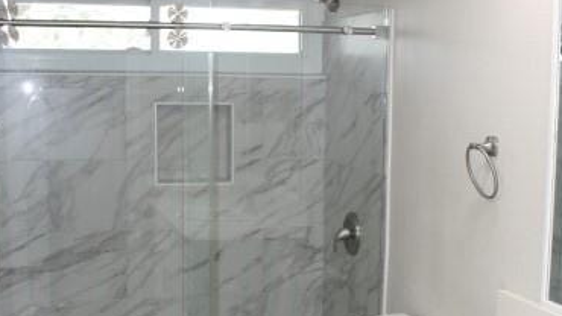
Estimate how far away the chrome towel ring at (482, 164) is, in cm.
277.9
